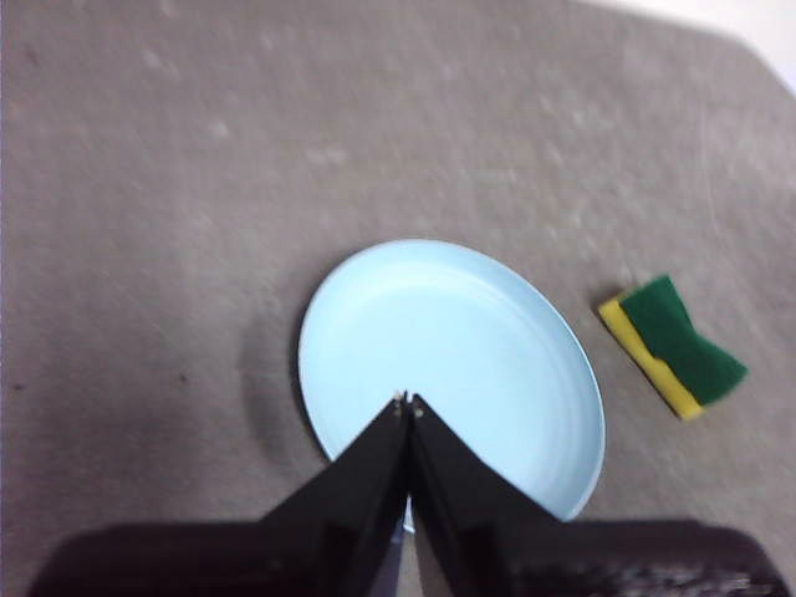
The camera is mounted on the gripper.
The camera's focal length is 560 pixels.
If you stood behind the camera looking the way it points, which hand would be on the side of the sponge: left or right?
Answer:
right
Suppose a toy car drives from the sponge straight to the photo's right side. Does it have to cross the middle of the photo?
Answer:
no
